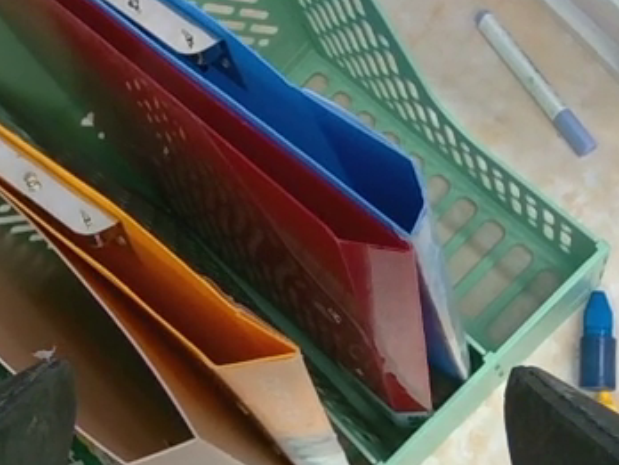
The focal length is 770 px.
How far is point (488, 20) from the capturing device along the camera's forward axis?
530mm

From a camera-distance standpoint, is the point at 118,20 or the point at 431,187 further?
the point at 431,187

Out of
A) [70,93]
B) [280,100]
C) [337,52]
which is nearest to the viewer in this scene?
[280,100]

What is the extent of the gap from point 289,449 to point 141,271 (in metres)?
0.104

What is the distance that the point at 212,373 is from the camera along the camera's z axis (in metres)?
0.219

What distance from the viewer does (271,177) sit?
209 millimetres

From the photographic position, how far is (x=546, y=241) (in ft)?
1.559

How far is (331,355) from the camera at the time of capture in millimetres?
430

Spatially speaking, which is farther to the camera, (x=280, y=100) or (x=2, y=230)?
(x=2, y=230)

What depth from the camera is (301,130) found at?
21.0cm

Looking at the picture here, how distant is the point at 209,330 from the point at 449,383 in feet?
0.724

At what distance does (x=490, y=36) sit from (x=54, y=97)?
288mm

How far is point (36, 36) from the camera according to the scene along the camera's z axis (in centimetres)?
35.5

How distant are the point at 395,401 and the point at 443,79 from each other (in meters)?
0.255

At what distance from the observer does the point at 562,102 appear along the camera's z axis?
0.504 m

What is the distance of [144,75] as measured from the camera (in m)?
0.221

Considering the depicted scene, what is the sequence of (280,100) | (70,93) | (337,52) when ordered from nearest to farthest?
(280,100), (70,93), (337,52)

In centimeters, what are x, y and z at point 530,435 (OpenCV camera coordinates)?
(3.8, 3.5, 13.3)

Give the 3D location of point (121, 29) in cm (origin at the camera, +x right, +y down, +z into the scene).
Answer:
(-5.6, -5.9, 22.8)

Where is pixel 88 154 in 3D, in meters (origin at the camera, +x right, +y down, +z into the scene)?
(-0.135, -0.047, 0.468)

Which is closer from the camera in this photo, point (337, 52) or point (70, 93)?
point (70, 93)

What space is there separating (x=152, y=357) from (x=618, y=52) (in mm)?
387

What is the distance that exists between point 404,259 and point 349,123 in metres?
0.036
